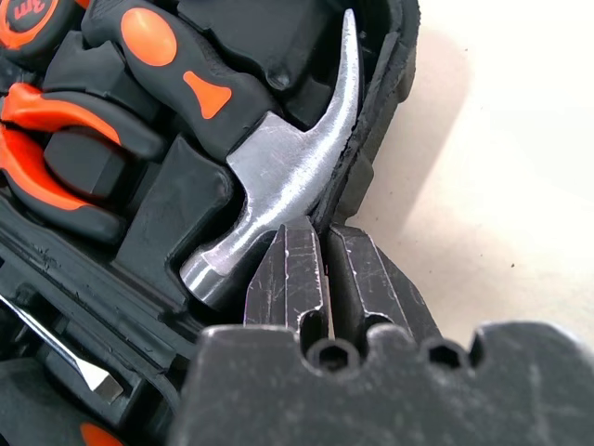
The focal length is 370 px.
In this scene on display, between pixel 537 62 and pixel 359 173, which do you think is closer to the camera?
pixel 359 173

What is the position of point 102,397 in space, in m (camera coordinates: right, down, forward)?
(-0.065, 0.060, 0.124)

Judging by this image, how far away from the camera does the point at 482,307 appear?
110 mm

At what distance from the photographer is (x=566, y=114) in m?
0.115

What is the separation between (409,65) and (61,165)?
13.4 centimetres

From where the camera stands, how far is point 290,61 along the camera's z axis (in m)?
0.123

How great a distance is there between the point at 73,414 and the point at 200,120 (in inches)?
4.46

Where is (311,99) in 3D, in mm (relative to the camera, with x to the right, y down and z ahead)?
(6, -40, 124)

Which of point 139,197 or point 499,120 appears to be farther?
point 139,197

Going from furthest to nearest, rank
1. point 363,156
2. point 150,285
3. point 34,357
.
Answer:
point 34,357 > point 150,285 > point 363,156

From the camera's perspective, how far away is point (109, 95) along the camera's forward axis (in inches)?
5.58

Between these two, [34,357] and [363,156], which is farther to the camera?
[34,357]

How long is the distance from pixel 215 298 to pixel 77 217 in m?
0.067

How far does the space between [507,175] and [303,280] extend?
0.089 m

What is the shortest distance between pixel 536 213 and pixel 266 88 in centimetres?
9.4

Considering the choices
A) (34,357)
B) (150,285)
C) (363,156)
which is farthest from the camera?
(34,357)

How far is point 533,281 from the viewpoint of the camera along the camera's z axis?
0.108 meters

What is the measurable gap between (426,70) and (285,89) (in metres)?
0.053

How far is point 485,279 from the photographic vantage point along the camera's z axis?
11.2 cm

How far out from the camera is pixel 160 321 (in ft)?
0.301

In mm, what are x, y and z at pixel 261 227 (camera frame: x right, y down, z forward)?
(-8, 2, 95)

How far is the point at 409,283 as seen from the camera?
0.064m

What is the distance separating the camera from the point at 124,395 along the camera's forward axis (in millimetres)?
117
